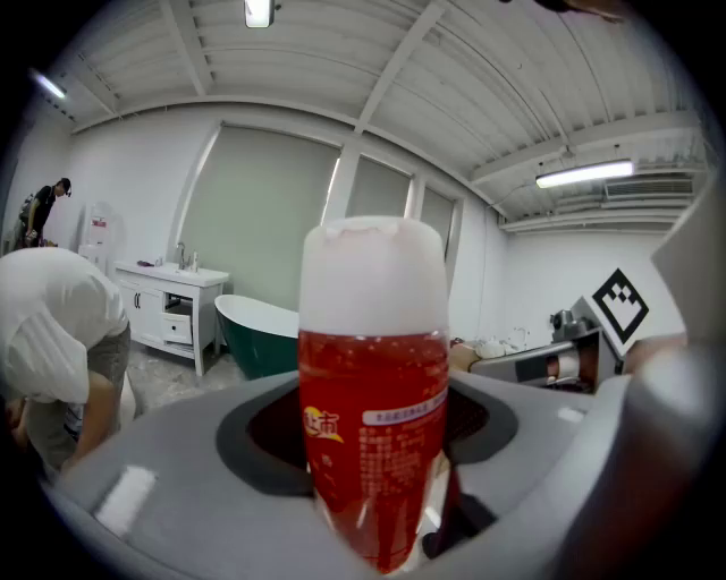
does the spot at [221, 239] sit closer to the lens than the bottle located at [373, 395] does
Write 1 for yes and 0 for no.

0

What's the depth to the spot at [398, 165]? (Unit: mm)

about 1916 mm

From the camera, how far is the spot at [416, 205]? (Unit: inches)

about 77.1 in

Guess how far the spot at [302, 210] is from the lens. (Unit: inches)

about 66.3 in

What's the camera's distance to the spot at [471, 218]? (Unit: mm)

about 2308 mm

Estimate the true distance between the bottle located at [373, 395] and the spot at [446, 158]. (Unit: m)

about 2.703 m

